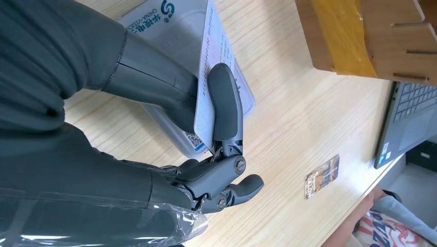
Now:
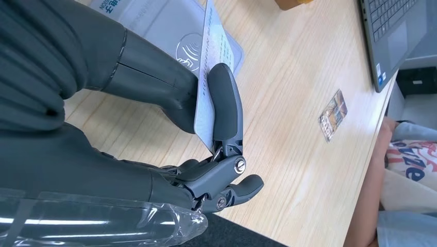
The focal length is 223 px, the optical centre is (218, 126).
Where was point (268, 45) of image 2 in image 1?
[285, 96]
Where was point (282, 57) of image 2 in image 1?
[295, 111]
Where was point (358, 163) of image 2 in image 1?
[327, 225]
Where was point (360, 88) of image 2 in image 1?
[360, 158]
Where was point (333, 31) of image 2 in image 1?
[356, 100]
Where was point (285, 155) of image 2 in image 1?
[259, 200]
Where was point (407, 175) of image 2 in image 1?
out of view
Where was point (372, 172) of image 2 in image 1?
[338, 233]
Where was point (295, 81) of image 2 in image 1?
[297, 136]
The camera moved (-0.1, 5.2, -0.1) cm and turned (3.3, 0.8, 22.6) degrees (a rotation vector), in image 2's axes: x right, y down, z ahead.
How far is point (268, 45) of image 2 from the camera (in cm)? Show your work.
In image 1: (285, 96)
Lens distortion: small
Corrected for the turn = (285, 96) rotated by (-3.3, -0.8, -22.6) degrees = (267, 86)
Parallax in y = 86 - 45 = 41 px
Pixels from centre = 86 - 126 = -40 px
Depth = (focal length · move down - pixels from centre · move ahead) / parallax = (223 · 5.2 - (-40) · (-0.1)) / 41 = (1159.6 - 4) / 41 = 1155.6 / 41 = 28.2 cm
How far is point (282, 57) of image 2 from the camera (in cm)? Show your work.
In image 1: (295, 111)
Lens distortion: small
Corrected for the turn = (295, 111) rotated by (-3.3, -0.8, -22.6) degrees = (282, 96)
Parallax in y = 96 - 57 = 39 px
Pixels from centre = 96 - 126 = -30 px
Depth = (focal length · move down - pixels from centre · move ahead) / parallax = (223 · 5.2 - (-30) · (-0.1)) / 39 = (1159.6 - 3) / 39 = 1156.6 / 39 = 29.7 cm
